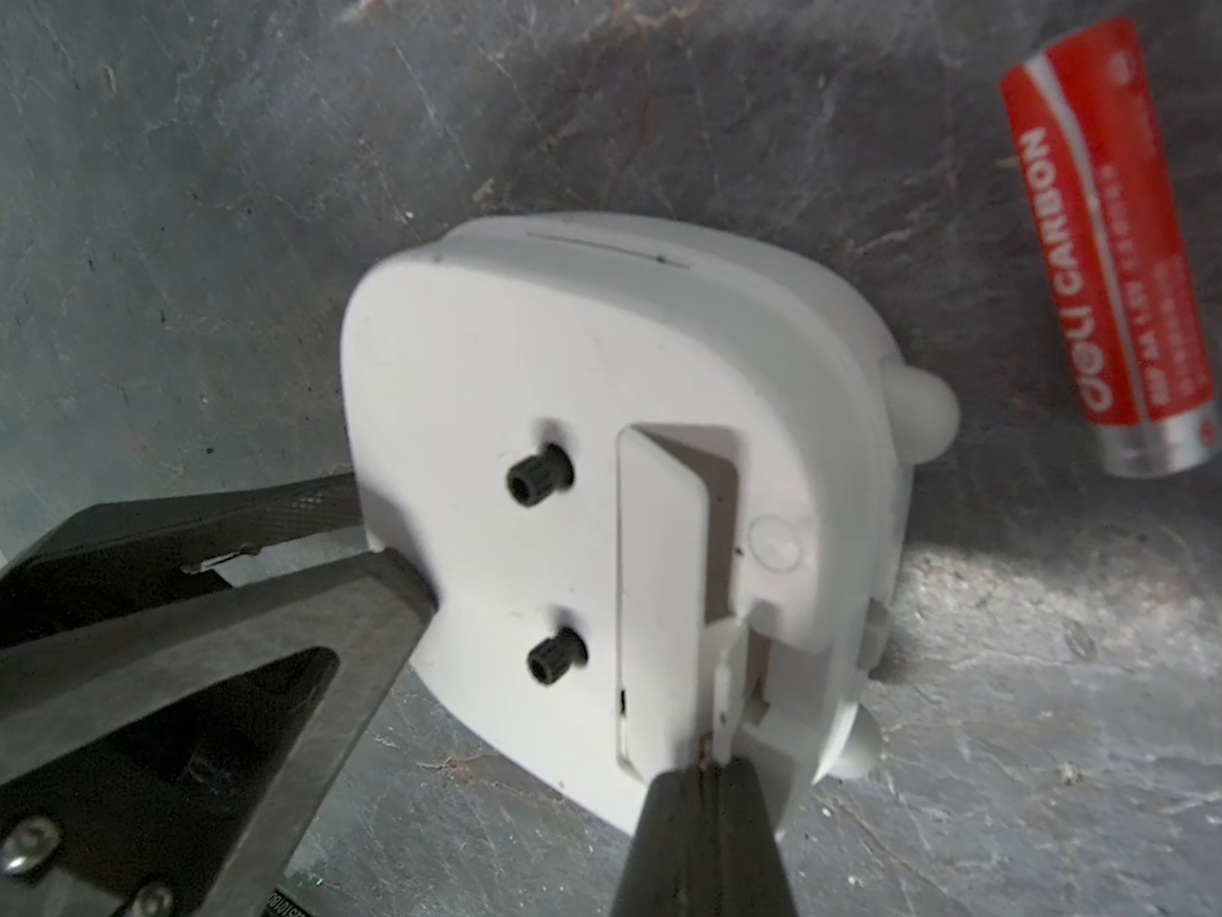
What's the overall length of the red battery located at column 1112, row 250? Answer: approximately 4.7 centimetres
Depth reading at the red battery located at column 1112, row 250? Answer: approximately 7.5 centimetres
